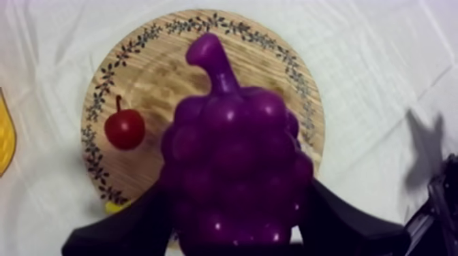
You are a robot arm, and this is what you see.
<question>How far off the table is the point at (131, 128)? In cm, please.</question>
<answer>4.1</answer>
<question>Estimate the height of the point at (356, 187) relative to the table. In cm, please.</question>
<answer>0.0</answer>
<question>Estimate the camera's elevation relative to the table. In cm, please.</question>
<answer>33.9</answer>
